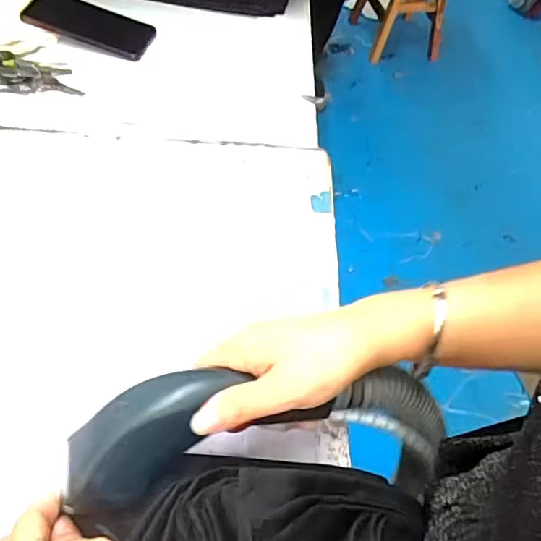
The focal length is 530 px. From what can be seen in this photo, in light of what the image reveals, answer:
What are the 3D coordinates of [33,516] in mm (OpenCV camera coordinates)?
(-147, 152, 326)

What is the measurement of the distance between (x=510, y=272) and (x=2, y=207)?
54.4 cm

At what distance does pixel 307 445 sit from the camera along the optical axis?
429 millimetres

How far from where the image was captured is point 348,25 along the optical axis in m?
2.427

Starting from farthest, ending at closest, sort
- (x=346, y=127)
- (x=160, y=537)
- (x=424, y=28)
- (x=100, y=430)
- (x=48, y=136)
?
1. (x=424, y=28)
2. (x=346, y=127)
3. (x=48, y=136)
4. (x=100, y=430)
5. (x=160, y=537)

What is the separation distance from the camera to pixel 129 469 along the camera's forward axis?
33.6cm

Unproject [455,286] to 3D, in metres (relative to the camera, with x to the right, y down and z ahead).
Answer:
(0.123, 0.011, 0.355)

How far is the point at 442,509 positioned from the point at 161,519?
0.539 feet

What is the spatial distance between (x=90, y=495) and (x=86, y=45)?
1.907ft

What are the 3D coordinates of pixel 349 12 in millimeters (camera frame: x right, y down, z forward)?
(360, -1173, 2373)

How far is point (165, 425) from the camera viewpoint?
1.099ft

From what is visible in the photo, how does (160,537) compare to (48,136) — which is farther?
(48,136)

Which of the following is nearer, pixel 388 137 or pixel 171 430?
pixel 171 430

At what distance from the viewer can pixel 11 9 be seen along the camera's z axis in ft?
2.272

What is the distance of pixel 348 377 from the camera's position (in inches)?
13.17

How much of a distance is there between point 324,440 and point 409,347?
0.429 feet

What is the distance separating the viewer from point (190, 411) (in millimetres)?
337

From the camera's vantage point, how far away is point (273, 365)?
0.334m

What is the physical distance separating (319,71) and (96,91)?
158.9 centimetres

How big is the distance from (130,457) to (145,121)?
42.1 cm

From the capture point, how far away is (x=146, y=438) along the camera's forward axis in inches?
13.08

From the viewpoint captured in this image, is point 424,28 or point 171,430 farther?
point 424,28

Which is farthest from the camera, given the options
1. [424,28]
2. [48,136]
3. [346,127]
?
[424,28]
